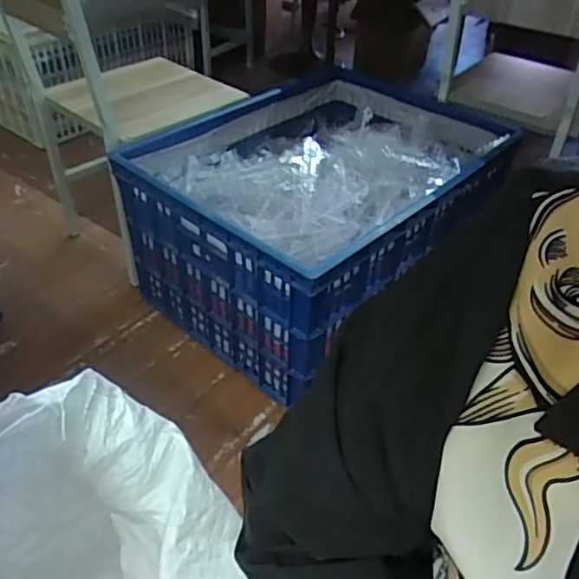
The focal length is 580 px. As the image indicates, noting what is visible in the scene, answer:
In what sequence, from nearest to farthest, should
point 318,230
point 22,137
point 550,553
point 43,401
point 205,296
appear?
point 550,553
point 43,401
point 318,230
point 205,296
point 22,137

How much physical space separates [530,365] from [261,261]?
0.874 metres

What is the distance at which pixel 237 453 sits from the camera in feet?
3.874

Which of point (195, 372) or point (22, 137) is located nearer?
point (195, 372)

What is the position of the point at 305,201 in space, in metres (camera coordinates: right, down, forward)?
(0.031, -0.173, 1.142)

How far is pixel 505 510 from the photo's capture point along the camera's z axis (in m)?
0.211

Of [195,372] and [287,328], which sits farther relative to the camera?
[195,372]

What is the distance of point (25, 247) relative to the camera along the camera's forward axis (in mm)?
1611

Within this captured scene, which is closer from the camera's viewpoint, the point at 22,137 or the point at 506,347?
the point at 506,347

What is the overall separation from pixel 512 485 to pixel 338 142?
3.851 ft

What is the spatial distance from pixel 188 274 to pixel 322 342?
35.6 cm

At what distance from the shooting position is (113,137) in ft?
4.154

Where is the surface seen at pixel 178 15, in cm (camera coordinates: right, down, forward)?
(-34.4, -84.6, 179.7)

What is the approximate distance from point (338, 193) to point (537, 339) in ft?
3.224

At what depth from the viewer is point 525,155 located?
4.550 feet

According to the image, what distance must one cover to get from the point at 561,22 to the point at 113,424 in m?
1.262

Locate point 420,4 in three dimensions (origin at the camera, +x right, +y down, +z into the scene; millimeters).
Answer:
(516, -1119, 2289)

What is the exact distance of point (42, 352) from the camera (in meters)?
1.390

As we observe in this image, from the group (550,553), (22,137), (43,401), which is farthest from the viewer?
(22,137)

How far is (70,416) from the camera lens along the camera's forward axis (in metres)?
0.592

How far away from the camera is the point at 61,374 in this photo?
136.3cm

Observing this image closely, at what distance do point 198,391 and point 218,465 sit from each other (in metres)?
0.203

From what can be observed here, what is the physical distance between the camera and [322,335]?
3.643ft
